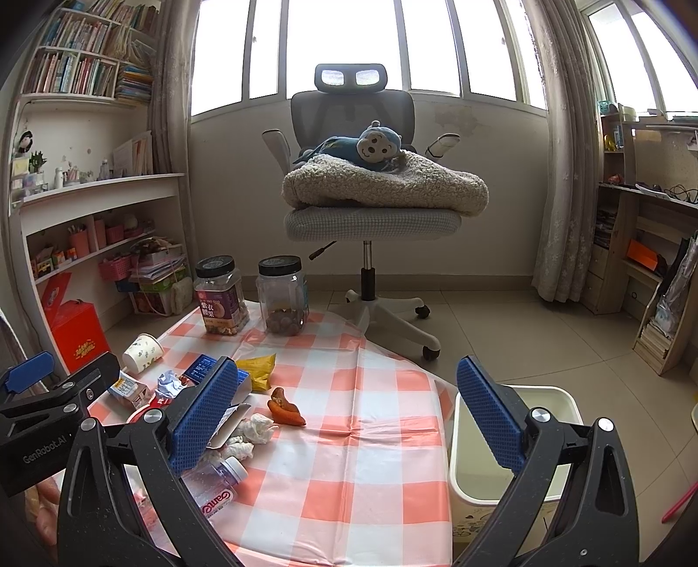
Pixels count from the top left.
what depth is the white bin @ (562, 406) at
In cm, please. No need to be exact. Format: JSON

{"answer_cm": 33}

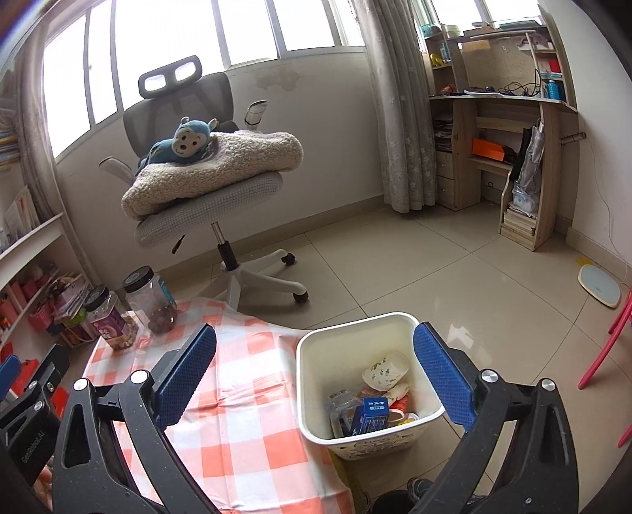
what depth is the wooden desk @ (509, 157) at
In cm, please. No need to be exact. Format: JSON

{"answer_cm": 99}

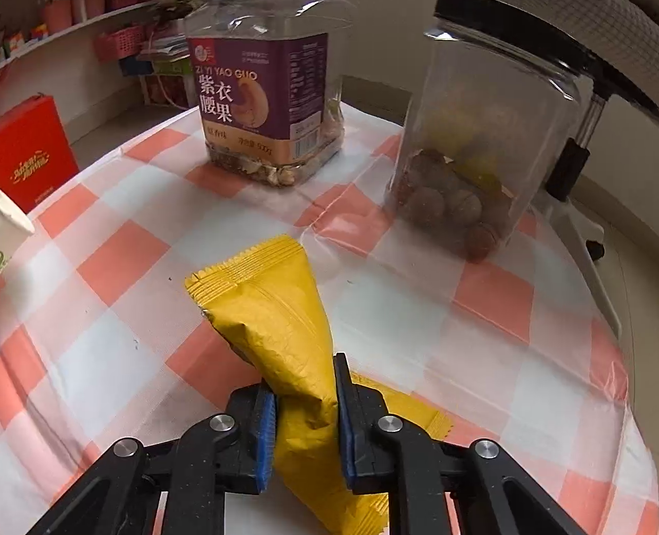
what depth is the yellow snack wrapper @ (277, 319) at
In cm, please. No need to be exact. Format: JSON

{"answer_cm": 10}

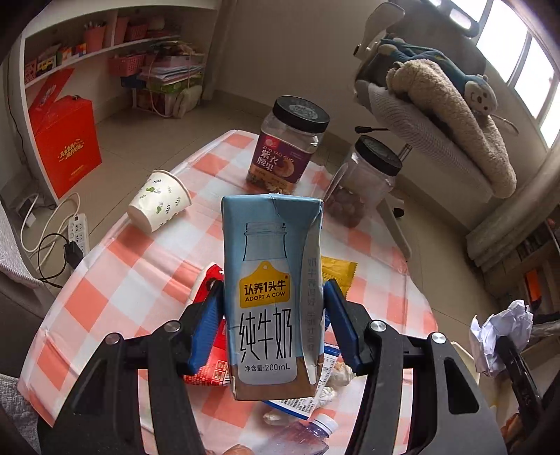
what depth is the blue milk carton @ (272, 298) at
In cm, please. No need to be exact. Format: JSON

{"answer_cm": 10}

